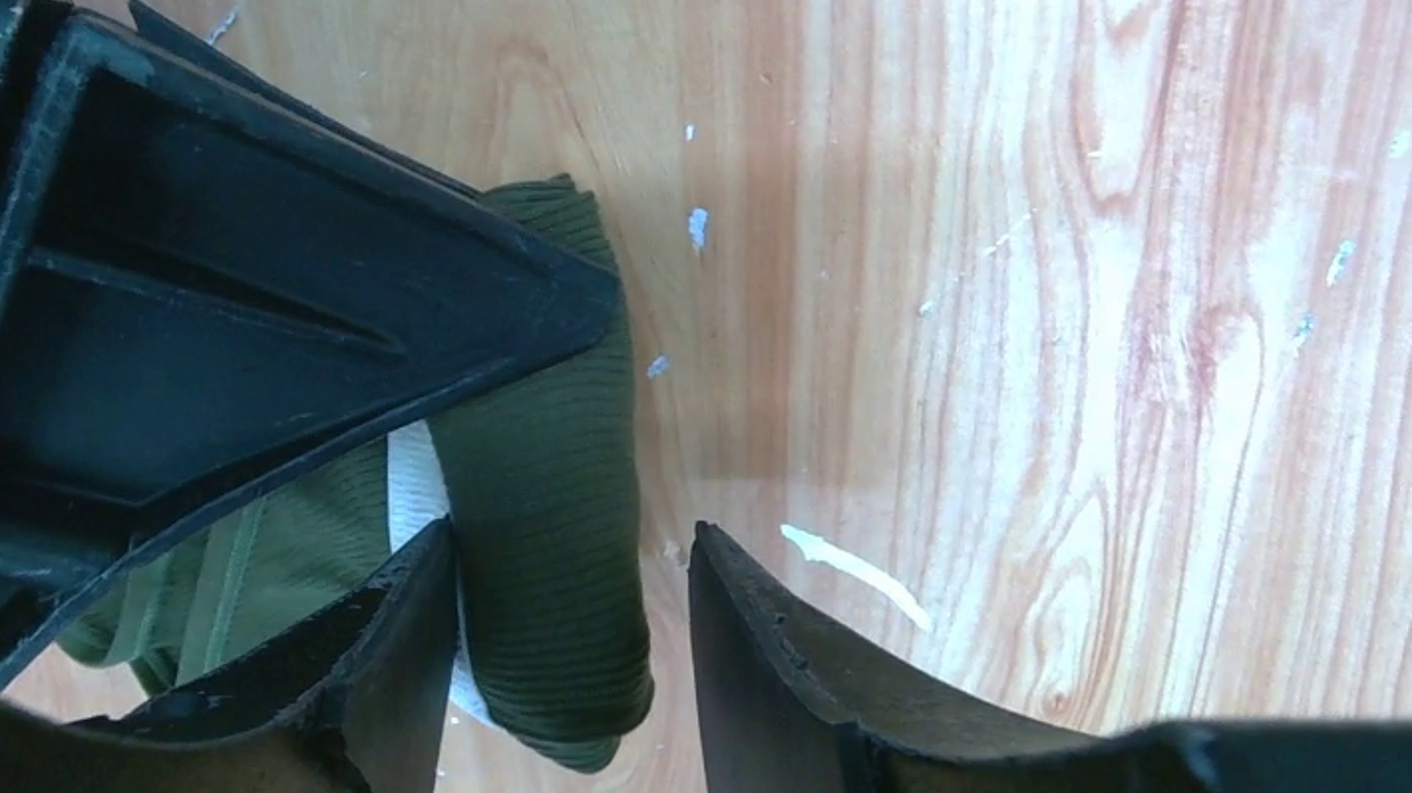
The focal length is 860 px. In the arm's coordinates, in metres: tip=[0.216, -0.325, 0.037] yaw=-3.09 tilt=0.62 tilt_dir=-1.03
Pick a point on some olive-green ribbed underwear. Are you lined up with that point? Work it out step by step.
Olive-green ribbed underwear: pixel (553, 489)
Going straight down, the gripper lands at: (576, 540)
Error right in the picture ≈ 0.000 m
Error up in the picture ≈ 0.015 m
Picture right, in the arm's axes = (cos(yaw), sin(yaw)) = (cos(-3.09), sin(-3.09)) = (-0.999, -0.052)
Picture up, in the arm's axes = (-sin(yaw), cos(yaw)) = (0.052, -0.999)
Move = error right · picture right + error up · picture up = 0.000 · (-0.999, -0.052) + 0.015 · (0.052, -0.999) = (0.001, -0.015) m
Goal = tip + move = (0.216, -0.325) + (0.001, -0.015) = (0.217, -0.340) m
Length of the move = √(0.001² + (-0.015)²) = 0.015 m
Lined up (within 0.02 m)? 0.015 < 0.02, so yes
